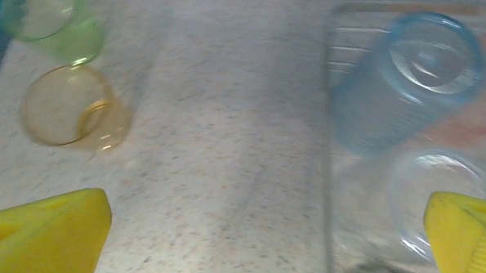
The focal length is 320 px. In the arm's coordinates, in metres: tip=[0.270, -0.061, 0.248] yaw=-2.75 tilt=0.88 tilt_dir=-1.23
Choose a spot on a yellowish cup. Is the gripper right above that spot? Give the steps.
Yellowish cup: at (73, 108)
Spot straight below the gripper: (254, 221)
Error right in the image: about -0.196 m
Error up in the image: about 0.110 m
Image right, in the arm's axes = (cos(yaw), sin(yaw)) = (cos(-2.75), sin(-2.75)) = (-0.924, -0.382)
Image up, in the arm's axes = (-sin(yaw), cos(yaw)) = (0.382, -0.924)
Move = error right * image right + error up * image up = -0.196 * (-0.924, -0.382) + 0.110 * (0.382, -0.924) = (0.223, -0.027) m
Target = tip + move = (0.270, -0.061) + (0.223, -0.027) = (0.493, -0.088) m
Distance to move = sqrt(0.223^2 + (-0.027)^2) = 0.225 m
Lined up (within 0.02 m)? 0.225 >= 0.02, so no
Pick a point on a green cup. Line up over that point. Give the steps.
Green cup: at (53, 18)
Spot straight below the gripper: (254, 221)
Error right in the image: about -0.227 m
Error up in the image: about 0.206 m
Image right, in the arm's axes = (cos(yaw), sin(yaw)) = (cos(-2.75), sin(-2.75)) = (-0.924, -0.382)
Image up, in the arm's axes = (-sin(yaw), cos(yaw)) = (0.382, -0.924)
Move = error right * image right + error up * image up = -0.227 * (-0.924, -0.382) + 0.206 * (0.382, -0.924) = (0.288, -0.104) m
Target = tip + move = (0.270, -0.061) + (0.288, -0.104) = (0.558, -0.165) m
Distance to move = sqrt(0.288^2 + (-0.104)^2) = 0.306 m
Lined up before the move (within 0.02 m)? 0.306 >= 0.02, so no
